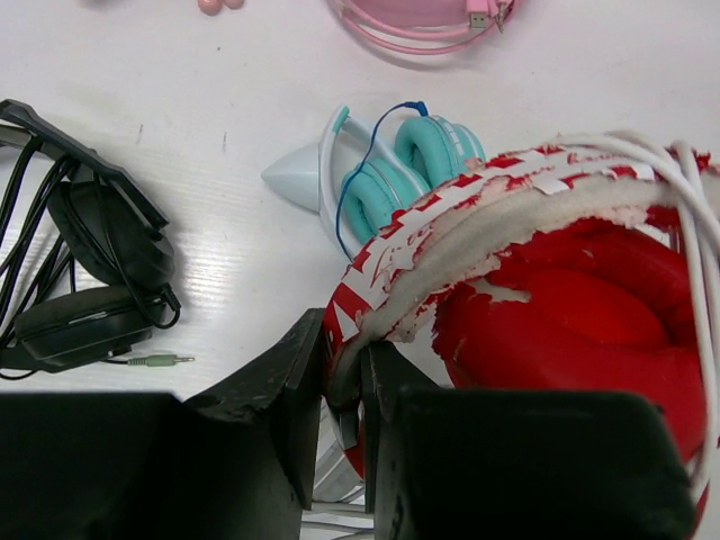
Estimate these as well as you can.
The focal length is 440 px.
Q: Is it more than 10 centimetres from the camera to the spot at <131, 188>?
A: yes
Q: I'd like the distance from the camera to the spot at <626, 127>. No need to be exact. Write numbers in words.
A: forty-eight centimetres
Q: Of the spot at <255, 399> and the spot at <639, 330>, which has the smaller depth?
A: the spot at <255, 399>
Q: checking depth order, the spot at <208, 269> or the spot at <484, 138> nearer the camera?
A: the spot at <208, 269>
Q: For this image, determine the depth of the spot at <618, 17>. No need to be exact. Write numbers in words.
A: forty-seven centimetres
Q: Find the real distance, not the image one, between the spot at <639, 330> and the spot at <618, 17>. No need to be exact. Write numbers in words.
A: forty-nine centimetres
